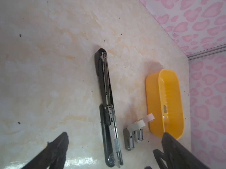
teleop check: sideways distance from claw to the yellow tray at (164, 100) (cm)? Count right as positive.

23.8

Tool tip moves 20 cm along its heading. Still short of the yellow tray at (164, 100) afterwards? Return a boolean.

true

